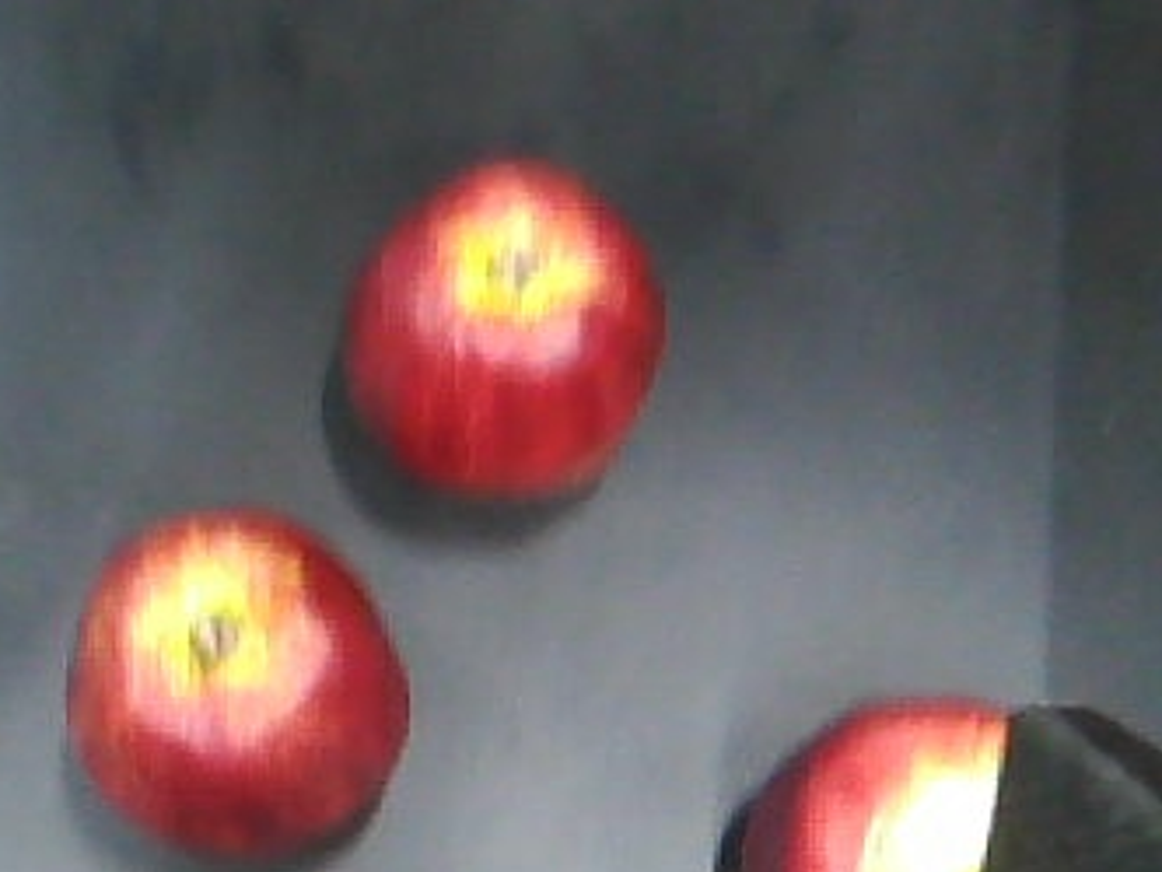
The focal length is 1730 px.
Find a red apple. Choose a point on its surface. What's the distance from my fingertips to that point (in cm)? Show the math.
Where the fingertips would meet: at (387, 815), depth ≈ 12.0 cm
Red apple: at (236, 681), depth ≈ 33.9 cm
Forward = object depth - fingertip depth = 33.9 - 12.0 = 21.9 cm
Right of the fingertips ≈ -2.9 cm
Down from the fingertips ≈ 2.8 cm
Straight-line distance = sqrt(forward^2 + right^2 + down^2) = sqrt(21.9^2 + (-2.9)^2 + 2.8^2) = 22.3 cm
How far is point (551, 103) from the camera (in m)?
0.468
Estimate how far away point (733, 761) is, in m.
0.407
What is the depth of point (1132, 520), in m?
0.425
